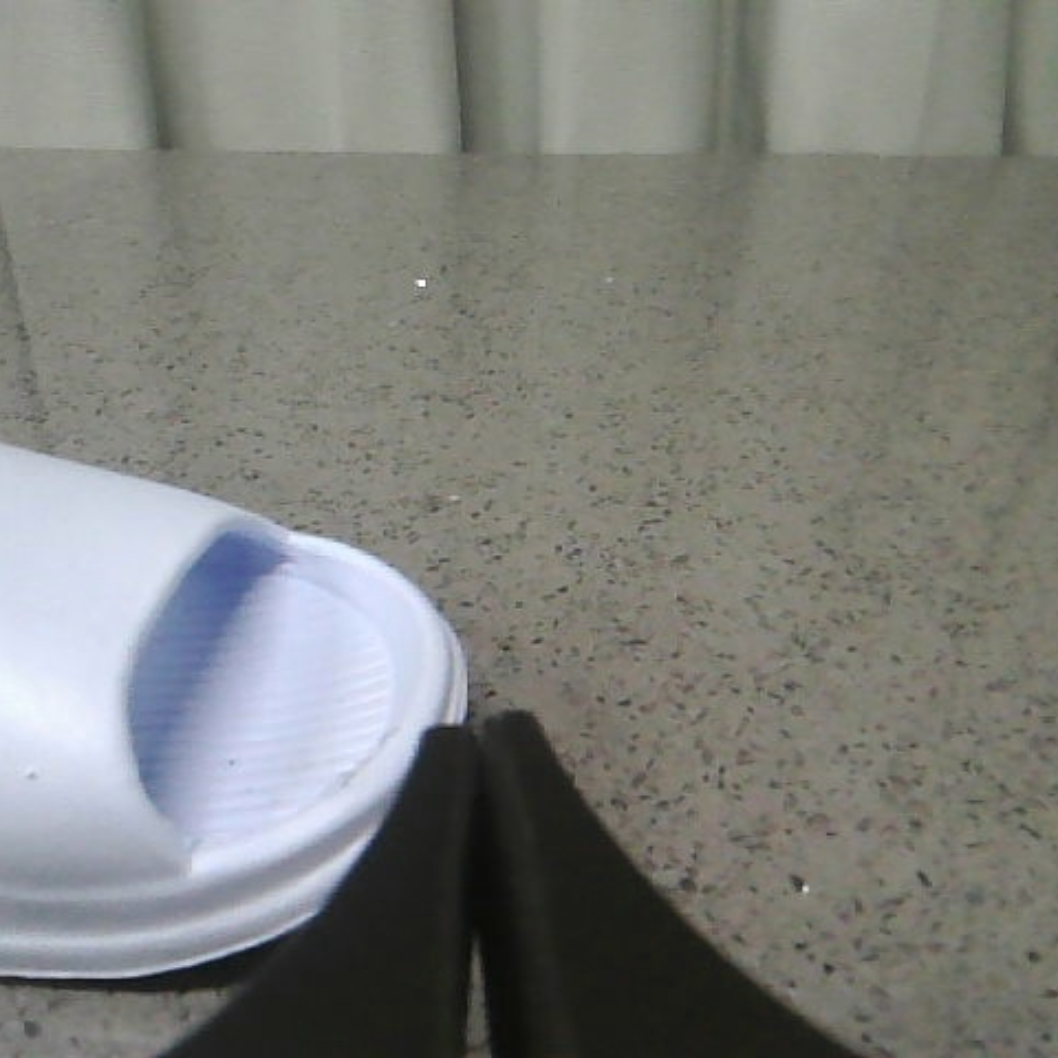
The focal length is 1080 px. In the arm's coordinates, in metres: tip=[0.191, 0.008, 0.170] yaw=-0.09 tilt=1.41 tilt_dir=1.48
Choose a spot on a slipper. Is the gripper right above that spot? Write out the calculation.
Slipper: pixel (100, 717)
Where the gripper would land: below the picture
Offset right in the picture ≈ -0.054 m
Offset up in the picture ≈ 0.032 m
Picture right, in the arm's axes = (cos(yaw), sin(yaw)) = (cos(-0.09), sin(-0.09)) = (0.996, -0.090)
Picture up, in the arm's axes = (-sin(yaw), cos(yaw)) = (0.090, 0.996)
Move = offset right × picture right + offset up × picture up = -0.054 × (0.996, -0.090) + 0.032 × (0.090, 0.996) = (-0.051, 0.037) m
Goal = tip + move = (0.191, 0.008) + (-0.051, 0.037) = (0.140, 0.045) m
Distance to move = √((-0.051)² + 0.037²) = 0.063 m
Lined up (within 0.02 m)? 0.063 ≥ 0.02, so no
